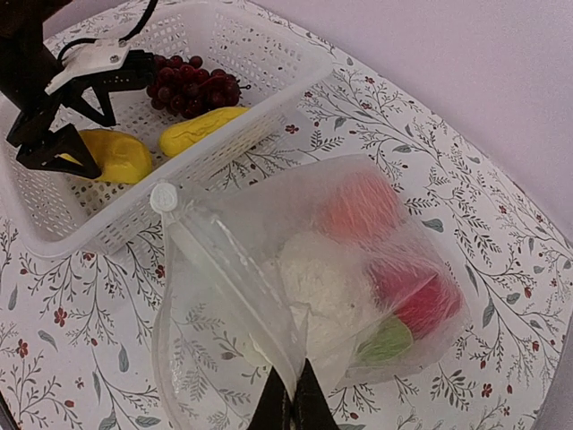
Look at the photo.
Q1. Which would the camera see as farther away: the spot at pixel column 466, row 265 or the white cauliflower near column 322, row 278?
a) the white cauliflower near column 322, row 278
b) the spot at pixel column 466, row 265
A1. b)

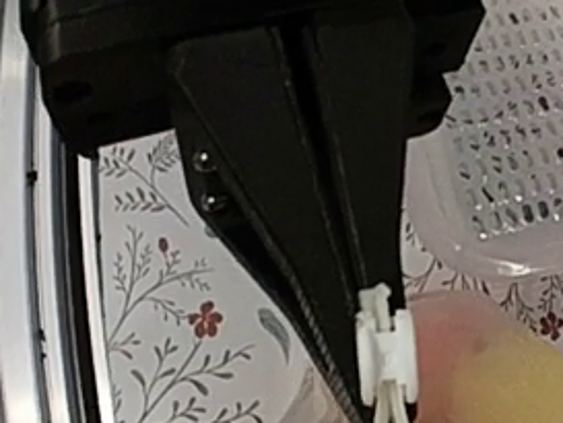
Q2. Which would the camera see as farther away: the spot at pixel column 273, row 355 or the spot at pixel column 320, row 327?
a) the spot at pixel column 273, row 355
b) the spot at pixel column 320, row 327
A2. a)

